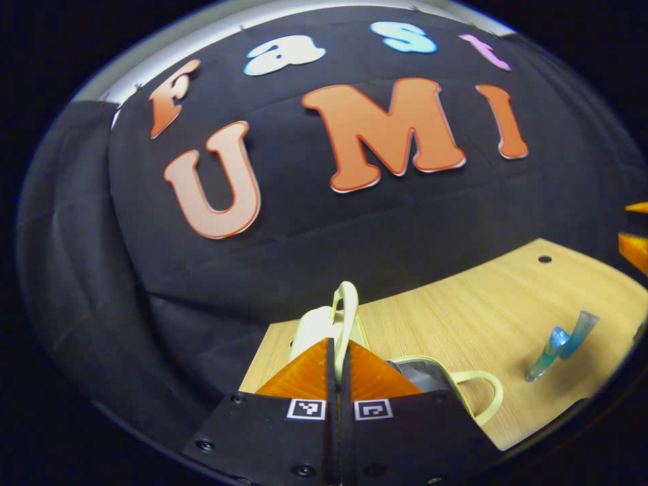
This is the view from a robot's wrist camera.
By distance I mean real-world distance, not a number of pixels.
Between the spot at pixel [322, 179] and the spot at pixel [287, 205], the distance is 119mm.
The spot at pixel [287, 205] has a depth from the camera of 559mm.
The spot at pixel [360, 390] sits 76mm from the camera.
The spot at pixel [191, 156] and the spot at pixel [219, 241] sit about 310mm from each other.
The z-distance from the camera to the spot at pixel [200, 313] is 707mm.
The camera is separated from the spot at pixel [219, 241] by 601mm.
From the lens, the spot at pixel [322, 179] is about 534mm away.
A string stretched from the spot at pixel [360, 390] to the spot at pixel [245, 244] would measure 586mm.
